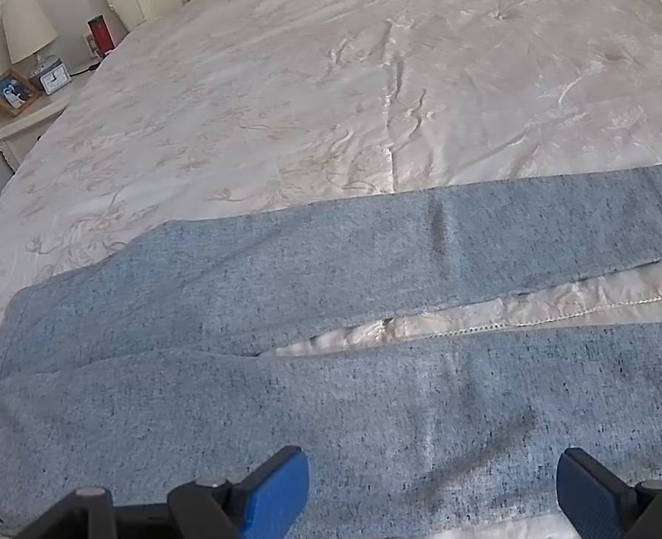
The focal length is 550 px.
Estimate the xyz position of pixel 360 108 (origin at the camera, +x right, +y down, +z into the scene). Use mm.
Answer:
(38, -241, 817)

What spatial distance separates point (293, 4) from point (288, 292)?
1.11m

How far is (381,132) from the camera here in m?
0.74

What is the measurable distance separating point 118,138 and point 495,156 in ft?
2.45

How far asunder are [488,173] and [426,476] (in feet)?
1.21

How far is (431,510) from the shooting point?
339 mm

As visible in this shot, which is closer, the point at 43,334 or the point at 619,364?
the point at 619,364

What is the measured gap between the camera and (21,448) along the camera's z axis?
0.49m

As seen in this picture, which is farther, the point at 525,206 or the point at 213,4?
the point at 213,4

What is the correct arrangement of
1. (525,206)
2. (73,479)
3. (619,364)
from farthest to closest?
1. (525,206)
2. (73,479)
3. (619,364)

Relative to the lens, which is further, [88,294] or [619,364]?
[88,294]

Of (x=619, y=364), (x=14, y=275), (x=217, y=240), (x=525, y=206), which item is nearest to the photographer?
(x=619, y=364)

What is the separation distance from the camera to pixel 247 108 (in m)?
0.94

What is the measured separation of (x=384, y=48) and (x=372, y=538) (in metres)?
0.89

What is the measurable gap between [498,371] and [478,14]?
2.920 ft

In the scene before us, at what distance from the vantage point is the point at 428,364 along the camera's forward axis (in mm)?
432

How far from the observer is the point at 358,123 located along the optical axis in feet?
2.56

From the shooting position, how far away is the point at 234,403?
46.5cm

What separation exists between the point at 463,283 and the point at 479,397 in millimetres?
131

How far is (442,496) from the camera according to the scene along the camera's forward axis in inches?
13.56

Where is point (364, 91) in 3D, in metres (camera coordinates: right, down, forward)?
(0.045, -0.282, 0.860)

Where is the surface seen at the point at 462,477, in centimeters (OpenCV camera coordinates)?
(8.6, 14.1, 35.3)

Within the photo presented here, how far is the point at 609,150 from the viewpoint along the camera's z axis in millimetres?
583
